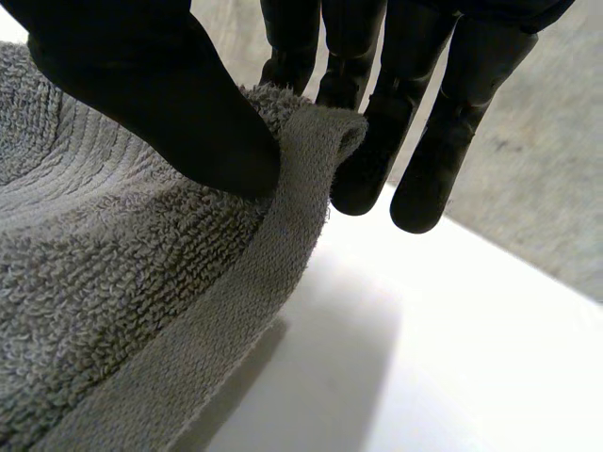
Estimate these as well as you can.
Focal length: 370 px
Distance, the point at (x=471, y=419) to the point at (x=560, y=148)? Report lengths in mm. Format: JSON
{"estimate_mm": 354}
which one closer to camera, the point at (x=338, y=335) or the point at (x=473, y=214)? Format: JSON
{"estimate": "point at (x=338, y=335)"}
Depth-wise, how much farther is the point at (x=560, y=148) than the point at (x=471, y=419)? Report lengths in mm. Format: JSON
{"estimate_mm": 225}
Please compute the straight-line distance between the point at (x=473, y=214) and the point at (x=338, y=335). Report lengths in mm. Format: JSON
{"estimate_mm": 344}
